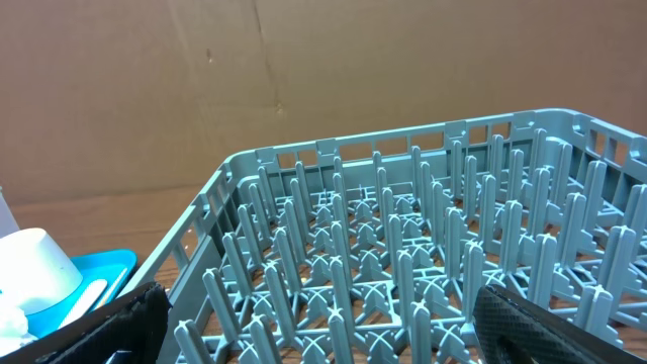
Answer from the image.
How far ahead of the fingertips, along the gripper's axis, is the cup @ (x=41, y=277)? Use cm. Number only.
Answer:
23
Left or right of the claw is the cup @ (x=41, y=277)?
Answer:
left
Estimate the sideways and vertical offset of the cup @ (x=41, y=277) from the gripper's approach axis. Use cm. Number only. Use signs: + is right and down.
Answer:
[-33, 19]
